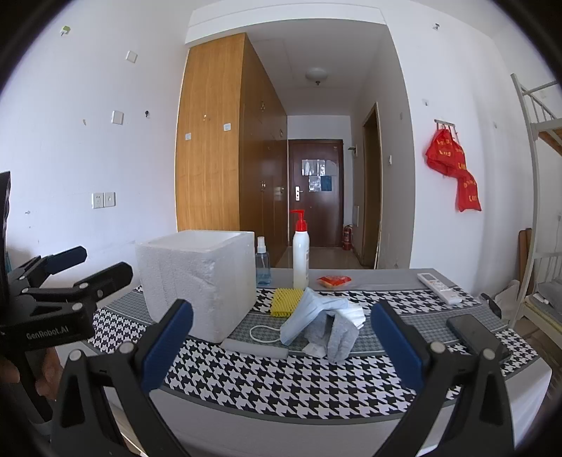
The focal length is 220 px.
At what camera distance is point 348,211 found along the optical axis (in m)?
3.906

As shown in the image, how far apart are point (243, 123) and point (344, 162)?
2673 millimetres

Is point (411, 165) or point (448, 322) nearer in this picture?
point (448, 322)

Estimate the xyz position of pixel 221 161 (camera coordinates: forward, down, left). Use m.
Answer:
(1.539, -0.599, 0.460)

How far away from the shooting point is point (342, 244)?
3.926m

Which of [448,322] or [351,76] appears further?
[351,76]

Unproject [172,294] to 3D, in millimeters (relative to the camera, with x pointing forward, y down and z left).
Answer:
(319, 92, 181)

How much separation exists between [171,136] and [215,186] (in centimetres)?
61.3

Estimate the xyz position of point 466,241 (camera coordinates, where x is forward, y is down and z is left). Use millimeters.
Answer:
(1212, 17, -1441)

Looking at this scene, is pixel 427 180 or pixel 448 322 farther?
pixel 427 180

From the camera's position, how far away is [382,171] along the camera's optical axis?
6.463 feet

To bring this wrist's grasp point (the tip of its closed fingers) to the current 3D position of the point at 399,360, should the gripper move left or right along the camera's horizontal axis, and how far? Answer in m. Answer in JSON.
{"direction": "right", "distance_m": 0.049}

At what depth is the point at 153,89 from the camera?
113.1cm

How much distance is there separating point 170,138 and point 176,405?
1.846 m

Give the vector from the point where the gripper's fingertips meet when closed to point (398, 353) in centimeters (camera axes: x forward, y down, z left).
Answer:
(-5.7, 1.2, -4.8)

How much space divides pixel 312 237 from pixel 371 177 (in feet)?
5.839

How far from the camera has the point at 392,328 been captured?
8.0 centimetres

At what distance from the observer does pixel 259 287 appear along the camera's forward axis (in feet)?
1.833

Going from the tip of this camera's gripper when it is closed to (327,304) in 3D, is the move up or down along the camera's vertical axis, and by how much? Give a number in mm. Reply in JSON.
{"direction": "down", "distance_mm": 65}

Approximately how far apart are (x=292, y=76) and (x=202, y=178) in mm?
1911

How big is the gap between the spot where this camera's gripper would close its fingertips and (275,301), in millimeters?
341

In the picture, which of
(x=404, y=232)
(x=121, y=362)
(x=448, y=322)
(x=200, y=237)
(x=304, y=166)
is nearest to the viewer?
(x=121, y=362)

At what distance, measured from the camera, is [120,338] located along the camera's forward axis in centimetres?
28.7

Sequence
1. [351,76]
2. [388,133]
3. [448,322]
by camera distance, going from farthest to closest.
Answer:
[351,76], [388,133], [448,322]

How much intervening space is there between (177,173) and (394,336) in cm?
190.0

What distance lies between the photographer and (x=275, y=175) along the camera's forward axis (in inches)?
113.27

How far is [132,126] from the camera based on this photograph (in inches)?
41.26
